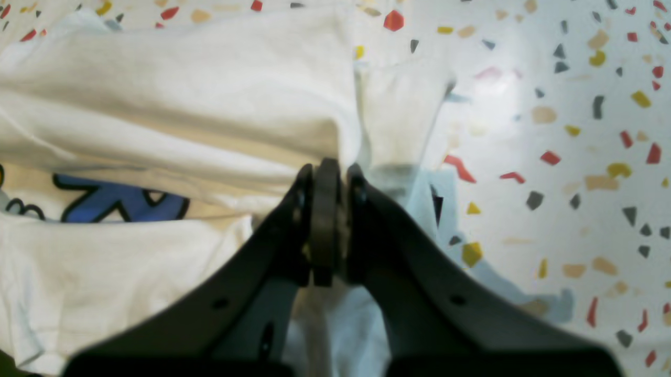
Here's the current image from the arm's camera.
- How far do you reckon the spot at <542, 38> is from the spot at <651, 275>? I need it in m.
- Straight line: 0.146 m.
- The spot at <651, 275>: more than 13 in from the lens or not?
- No
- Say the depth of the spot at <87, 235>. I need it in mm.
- I'd estimate 137 mm.
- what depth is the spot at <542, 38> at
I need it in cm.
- Estimated at 17.4 cm.
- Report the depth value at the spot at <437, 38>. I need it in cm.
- Estimated at 17.9 cm.
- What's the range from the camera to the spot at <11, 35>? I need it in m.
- About 0.188 m.
